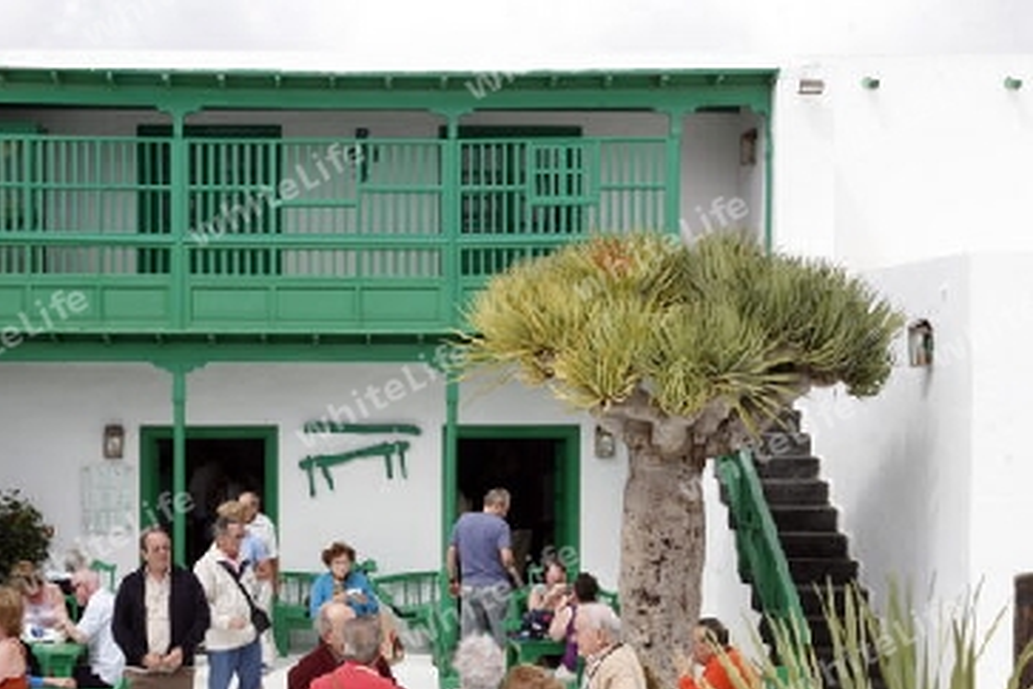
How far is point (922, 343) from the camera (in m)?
10.90
